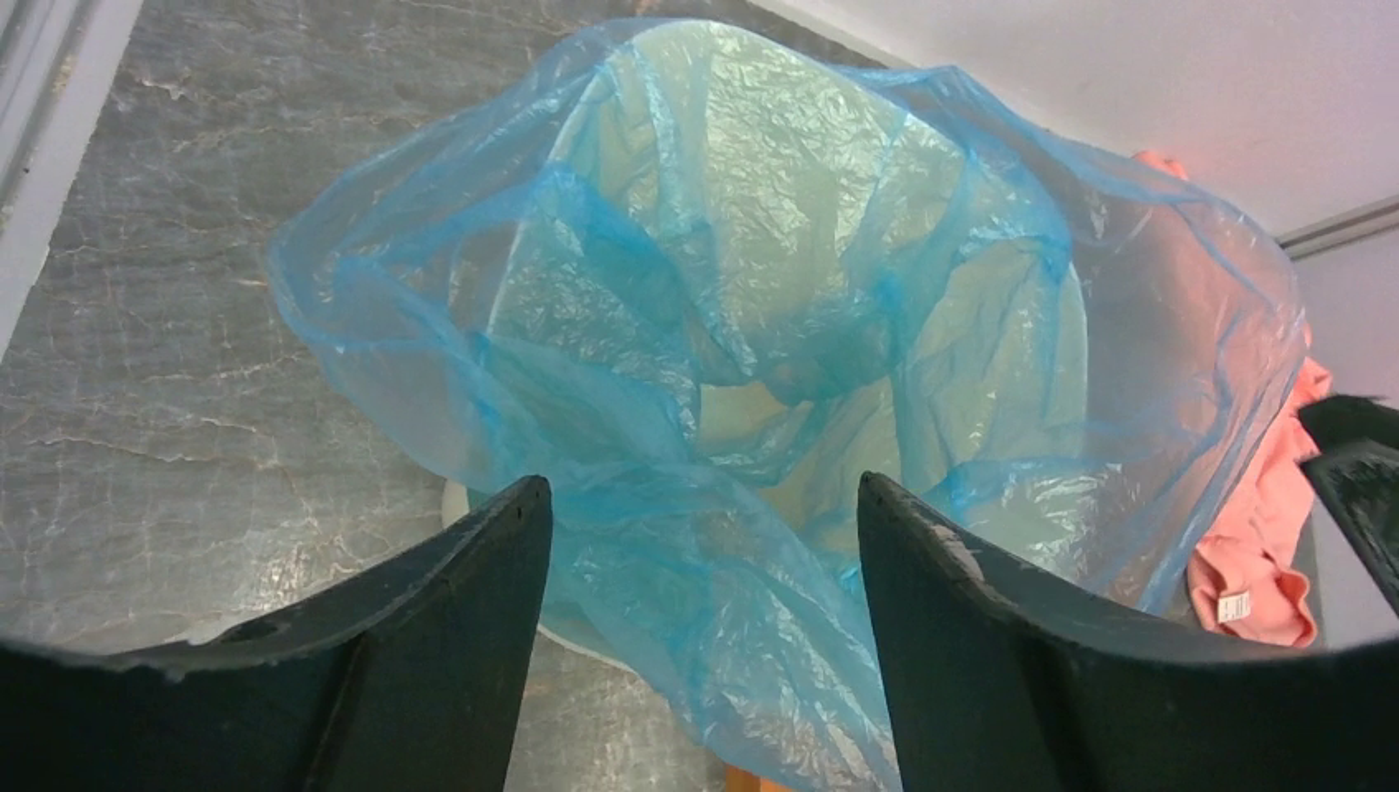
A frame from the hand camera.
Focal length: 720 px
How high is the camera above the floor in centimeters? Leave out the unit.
44.3

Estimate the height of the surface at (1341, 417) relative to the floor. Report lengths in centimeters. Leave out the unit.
32.1

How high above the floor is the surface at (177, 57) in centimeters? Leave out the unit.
0.0

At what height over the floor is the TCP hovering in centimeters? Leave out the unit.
30.5

